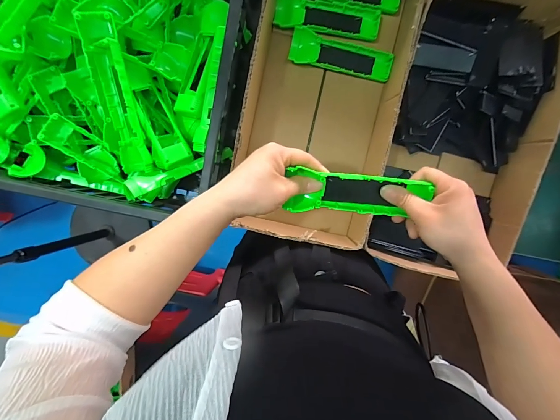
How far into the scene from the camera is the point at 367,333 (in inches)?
10.61

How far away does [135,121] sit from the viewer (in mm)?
368

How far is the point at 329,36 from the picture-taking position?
0.434 metres

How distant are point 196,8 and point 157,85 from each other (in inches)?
4.93

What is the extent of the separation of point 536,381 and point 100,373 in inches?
14.67

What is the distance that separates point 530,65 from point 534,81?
0.082ft

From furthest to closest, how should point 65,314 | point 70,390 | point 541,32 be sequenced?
point 541,32 → point 65,314 → point 70,390

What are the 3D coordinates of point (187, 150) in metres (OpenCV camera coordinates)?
(-0.129, -0.083, 0.393)

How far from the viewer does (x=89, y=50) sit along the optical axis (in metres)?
0.345

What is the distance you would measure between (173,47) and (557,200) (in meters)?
0.684

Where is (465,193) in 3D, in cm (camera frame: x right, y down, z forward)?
(18.0, -1.7, 27.4)

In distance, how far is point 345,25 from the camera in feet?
1.449

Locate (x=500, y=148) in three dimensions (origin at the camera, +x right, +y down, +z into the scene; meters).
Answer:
(0.347, -0.097, 0.442)

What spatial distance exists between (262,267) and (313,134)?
0.237 meters

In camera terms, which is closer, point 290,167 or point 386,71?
point 290,167

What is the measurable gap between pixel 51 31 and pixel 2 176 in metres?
0.209

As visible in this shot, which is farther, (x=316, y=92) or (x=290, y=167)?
(x=316, y=92)

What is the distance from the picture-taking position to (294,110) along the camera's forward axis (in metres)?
0.472

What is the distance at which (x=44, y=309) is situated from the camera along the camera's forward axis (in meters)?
0.248

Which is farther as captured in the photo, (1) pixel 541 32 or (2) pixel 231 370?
(1) pixel 541 32

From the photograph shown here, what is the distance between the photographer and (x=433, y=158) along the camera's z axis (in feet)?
1.556

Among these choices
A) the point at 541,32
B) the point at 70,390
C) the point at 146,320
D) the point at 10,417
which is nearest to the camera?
the point at 10,417

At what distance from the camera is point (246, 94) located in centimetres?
39.2
